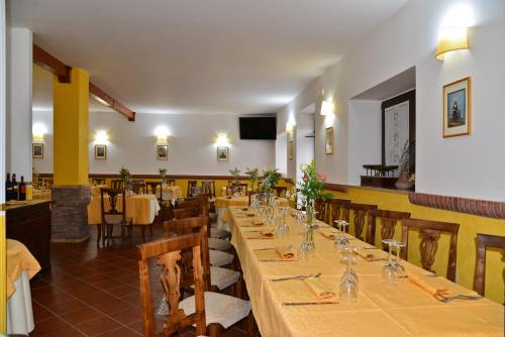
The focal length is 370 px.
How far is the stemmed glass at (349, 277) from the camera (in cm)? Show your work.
Endpoints: (349, 246), (349, 301)
Real size ≈ 23.6 cm
Apparent size = 301 − 246 = 55 px
Depth = focal length × real size / apparent size = 370 × 23.6 / 55 = 158.8 cm
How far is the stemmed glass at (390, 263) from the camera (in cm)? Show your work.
Endpoints: (386, 239), (391, 281)
Real size ≈ 21.1 cm
Apparent size = √((391 − 386)² + (281 − 239)²) = 42 px
Depth = focal length × real size / apparent size = 370 × 21.1 / 42 = 185.9 cm
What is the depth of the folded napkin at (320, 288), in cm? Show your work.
Endpoints: (308, 278), (331, 299)
Real size ≈ 14.1 cm
Apparent size = √((331 − 308)² + (299 − 278)²) = 31 px
Depth = focal length × real size / apparent size = 370 × 14.1 / 31 = 168.3 cm
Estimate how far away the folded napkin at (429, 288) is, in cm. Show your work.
Endpoints: (405, 276), (449, 296)
Real size ≈ 21.6 cm
Apparent size = √((449 − 405)² + (296 − 276)²) = 48 px
Depth = focal length × real size / apparent size = 370 × 21.6 / 48 = 166.5 cm
